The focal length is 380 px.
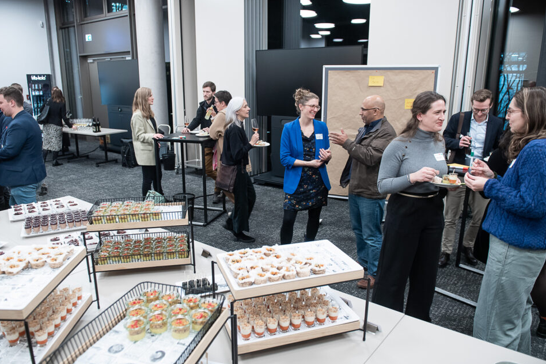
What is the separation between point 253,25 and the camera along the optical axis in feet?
19.5

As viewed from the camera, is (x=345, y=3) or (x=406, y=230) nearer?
(x=406, y=230)

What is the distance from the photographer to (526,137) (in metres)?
1.73

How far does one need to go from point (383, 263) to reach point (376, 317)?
2.12 ft

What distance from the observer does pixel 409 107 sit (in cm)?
438

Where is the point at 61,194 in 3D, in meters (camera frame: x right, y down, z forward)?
(-3.19, 0.19, 5.63)

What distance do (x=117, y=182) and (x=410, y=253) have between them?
5.39 m

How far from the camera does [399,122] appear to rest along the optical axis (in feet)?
14.8

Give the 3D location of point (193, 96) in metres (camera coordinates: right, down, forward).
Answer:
(-1.44, -1.55, 6.86)

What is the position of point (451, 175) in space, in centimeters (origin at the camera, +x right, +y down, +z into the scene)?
(93, -3, 200)

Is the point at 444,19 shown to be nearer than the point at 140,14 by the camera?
Yes

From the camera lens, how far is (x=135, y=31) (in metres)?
8.23

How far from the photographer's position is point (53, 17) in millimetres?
9736

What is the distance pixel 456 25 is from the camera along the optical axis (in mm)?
4175

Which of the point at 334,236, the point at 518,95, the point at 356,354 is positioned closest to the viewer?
the point at 356,354

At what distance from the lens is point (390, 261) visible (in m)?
2.19

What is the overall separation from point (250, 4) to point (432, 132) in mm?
4653

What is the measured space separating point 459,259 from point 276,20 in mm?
4774

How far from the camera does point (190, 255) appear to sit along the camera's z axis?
2.13m

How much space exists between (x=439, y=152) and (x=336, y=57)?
3239 millimetres

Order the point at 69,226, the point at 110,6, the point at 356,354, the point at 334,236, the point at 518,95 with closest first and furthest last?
the point at 356,354 < the point at 518,95 < the point at 69,226 < the point at 334,236 < the point at 110,6

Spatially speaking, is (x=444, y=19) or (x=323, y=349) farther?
(x=444, y=19)

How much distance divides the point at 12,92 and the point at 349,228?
11.6ft
